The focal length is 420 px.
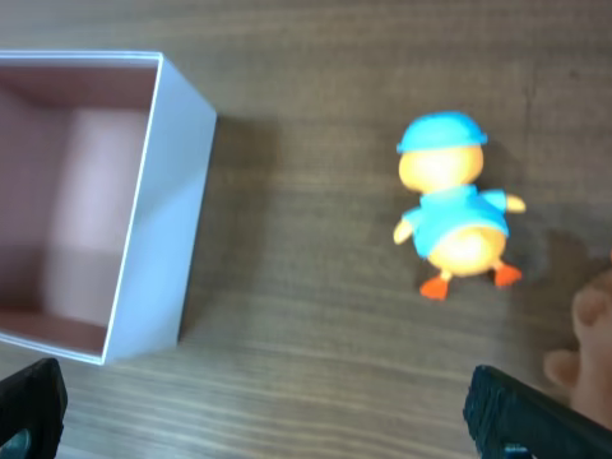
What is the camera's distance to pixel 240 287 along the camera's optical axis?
31.2 centimetres

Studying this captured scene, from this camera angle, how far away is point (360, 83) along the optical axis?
320 mm

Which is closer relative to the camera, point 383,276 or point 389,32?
point 383,276

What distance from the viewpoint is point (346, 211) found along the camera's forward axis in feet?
1.008

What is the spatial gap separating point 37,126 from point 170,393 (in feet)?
0.881

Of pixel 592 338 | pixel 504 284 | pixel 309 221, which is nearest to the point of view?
pixel 592 338

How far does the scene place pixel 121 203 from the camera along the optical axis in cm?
34.1

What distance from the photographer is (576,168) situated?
286 millimetres

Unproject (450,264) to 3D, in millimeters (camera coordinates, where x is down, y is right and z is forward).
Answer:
(21, 85, 253)

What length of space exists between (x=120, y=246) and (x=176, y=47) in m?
0.180

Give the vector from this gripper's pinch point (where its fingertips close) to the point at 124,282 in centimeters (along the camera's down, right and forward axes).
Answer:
(-0.3, -10.1, 14.4)

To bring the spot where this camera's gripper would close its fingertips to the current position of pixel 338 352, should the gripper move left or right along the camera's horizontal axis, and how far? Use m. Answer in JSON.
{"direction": "right", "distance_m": 0.030}

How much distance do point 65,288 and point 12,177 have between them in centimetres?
11.2

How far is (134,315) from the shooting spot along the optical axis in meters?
0.254

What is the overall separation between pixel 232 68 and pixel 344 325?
22.6 centimetres

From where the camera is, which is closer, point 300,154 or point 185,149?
point 185,149

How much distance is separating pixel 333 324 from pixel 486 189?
14.1 cm

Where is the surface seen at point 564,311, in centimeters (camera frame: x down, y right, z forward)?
(5.2, 16.3, 27.4)

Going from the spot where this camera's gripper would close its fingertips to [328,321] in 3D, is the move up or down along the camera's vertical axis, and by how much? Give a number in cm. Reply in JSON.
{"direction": "down", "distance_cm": 3.1}

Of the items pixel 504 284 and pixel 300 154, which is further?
pixel 300 154

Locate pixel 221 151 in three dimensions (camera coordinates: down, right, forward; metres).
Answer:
(-0.064, -0.069, 0.332)

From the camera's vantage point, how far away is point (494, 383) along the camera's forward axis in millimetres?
88

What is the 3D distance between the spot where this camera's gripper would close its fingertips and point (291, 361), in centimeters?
21.2

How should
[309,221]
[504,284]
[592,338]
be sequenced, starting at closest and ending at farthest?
1. [592,338]
2. [504,284]
3. [309,221]

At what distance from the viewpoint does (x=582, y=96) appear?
291mm

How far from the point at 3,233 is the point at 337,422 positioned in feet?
1.076

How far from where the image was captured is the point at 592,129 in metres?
0.287
